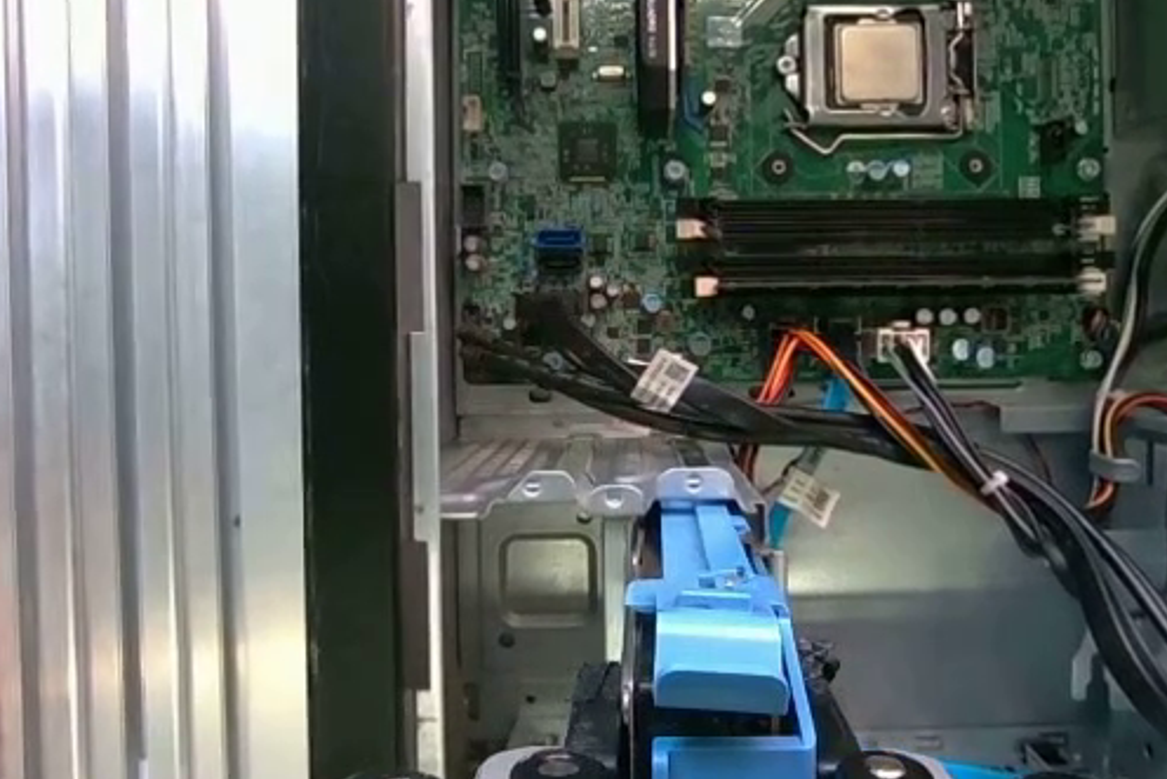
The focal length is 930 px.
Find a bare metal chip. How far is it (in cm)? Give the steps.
Pixel: (881, 52)
Edges: (834, 62), (923, 62)
Size in pixels = 923 - 834 = 89 px
True size ≈ 3.4 cm
Depth = focal length × true size / size in pixels = 930 × 3.4 / 89 = 35.5 cm
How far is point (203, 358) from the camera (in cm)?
36.3
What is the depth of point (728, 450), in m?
0.29
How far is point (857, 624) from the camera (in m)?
0.37
